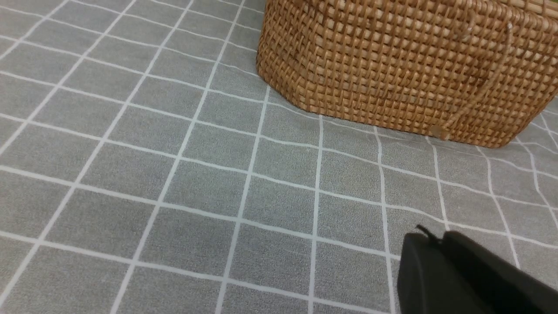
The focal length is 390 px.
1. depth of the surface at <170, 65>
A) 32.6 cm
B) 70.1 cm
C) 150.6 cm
A
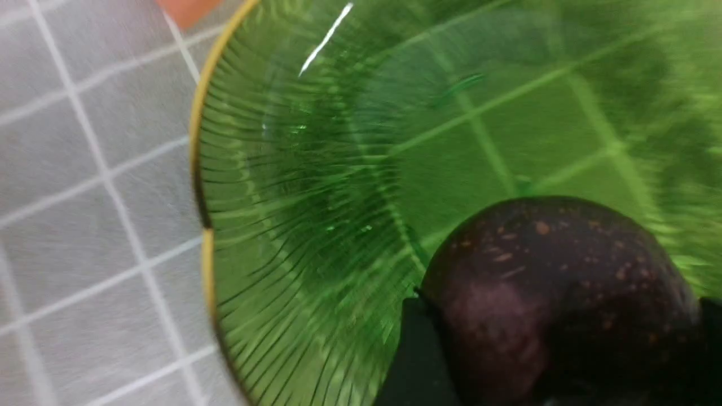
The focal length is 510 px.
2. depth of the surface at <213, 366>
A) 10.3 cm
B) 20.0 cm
B
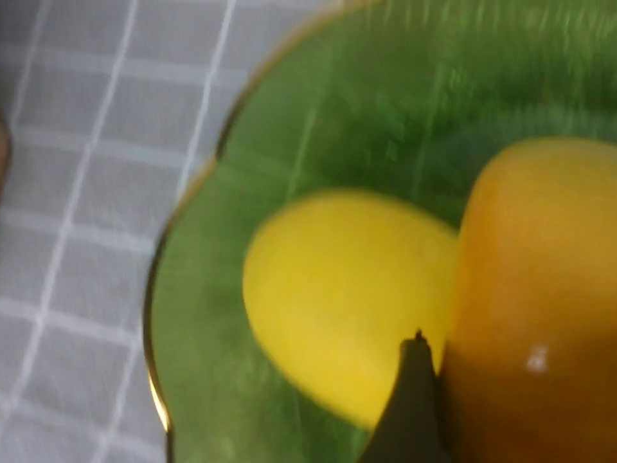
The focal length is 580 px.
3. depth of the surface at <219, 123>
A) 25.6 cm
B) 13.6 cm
A
